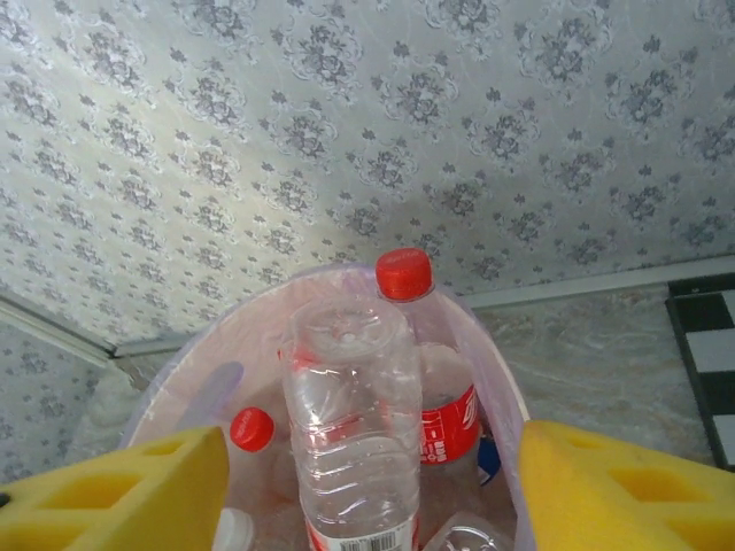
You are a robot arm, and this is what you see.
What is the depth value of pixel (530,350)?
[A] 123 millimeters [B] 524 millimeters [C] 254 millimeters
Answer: B
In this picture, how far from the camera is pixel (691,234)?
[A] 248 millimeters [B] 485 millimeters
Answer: B
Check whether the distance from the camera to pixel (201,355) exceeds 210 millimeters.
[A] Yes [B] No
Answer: A
